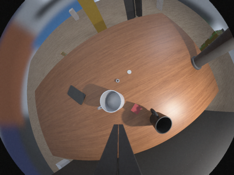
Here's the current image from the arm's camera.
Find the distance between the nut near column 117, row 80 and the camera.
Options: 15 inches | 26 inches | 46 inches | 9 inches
15 inches
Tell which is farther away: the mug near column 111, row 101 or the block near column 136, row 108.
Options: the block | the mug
the mug
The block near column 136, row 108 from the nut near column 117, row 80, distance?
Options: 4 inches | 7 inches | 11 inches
7 inches
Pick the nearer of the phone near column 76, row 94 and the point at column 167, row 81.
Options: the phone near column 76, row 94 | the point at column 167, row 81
the point at column 167, row 81
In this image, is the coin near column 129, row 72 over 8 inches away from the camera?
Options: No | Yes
Yes
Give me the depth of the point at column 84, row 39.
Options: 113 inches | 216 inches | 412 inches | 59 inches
59 inches
